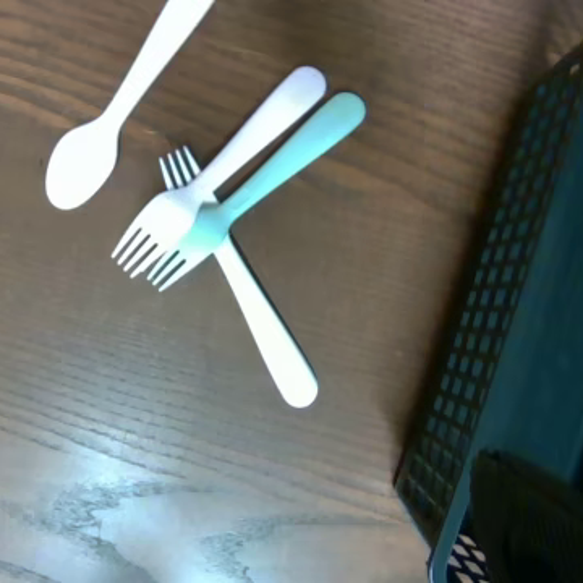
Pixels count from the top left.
Operator: how much sideways and how much vertical for the gripper to target the white spoon
Report lengths in m. A rough figure will do. Leave out the unit. Use signs: + is right and up.
Robot: -0.08, +0.01
Operator: how far forward must the claw go to be level with the white utensil handle seen at (290, 371)
Report lengths in m. A rough figure will do. Leave out the unit.
Robot: 0.18
Operator: Is the target, the white utensil handle seen at (290, 371), left or right of where the fingers are?
Robot: right
